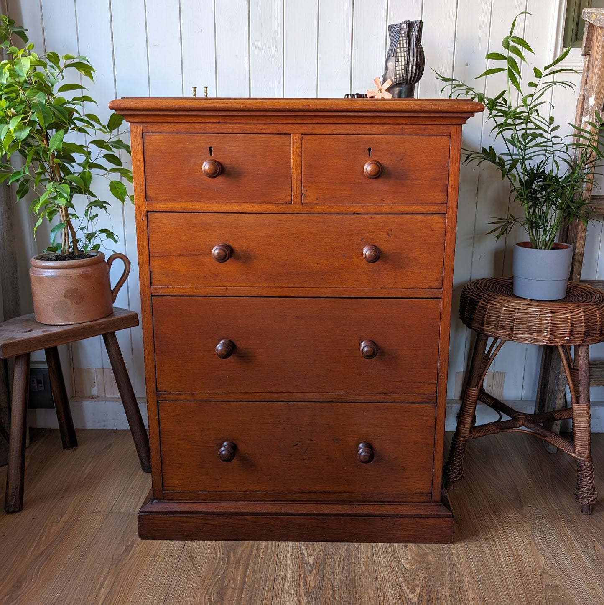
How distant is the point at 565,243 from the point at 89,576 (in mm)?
1574

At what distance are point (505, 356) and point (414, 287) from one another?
2.75ft

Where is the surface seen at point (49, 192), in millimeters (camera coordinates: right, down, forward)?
(-642, -279, 1448)

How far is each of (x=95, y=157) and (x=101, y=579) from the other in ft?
4.16

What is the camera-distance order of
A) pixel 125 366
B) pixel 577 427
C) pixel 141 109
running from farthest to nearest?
pixel 125 366
pixel 577 427
pixel 141 109

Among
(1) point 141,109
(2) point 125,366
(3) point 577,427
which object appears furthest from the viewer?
(2) point 125,366

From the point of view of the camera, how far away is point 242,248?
4.40 ft

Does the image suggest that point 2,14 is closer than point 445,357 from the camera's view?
No

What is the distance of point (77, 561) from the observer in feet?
4.64

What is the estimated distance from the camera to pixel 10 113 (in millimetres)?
1424

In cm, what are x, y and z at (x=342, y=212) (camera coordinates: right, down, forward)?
(9, -21, 131)

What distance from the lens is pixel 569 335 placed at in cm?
150

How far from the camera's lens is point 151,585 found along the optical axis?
4.39ft

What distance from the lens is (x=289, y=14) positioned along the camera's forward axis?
1.75 meters

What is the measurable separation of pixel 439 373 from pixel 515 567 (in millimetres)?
510

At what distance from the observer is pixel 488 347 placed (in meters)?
2.03

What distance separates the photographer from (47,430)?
2.06m

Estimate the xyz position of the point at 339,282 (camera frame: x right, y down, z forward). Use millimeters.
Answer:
(89, -48, 1354)

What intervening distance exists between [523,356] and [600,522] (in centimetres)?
62

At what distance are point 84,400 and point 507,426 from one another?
57.1 inches

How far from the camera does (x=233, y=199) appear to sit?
4.31 feet

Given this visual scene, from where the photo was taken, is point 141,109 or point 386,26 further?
point 386,26

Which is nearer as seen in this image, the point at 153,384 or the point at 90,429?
the point at 153,384
